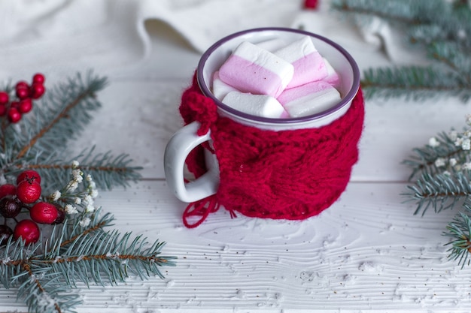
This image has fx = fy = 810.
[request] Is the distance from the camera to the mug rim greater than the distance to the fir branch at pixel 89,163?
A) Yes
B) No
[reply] B
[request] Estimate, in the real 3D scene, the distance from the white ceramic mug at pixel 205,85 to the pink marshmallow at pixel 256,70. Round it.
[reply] 3 cm
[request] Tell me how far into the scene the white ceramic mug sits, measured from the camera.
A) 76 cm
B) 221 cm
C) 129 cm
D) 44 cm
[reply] D
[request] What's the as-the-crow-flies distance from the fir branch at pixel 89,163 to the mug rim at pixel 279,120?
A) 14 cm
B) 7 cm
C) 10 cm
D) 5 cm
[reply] A
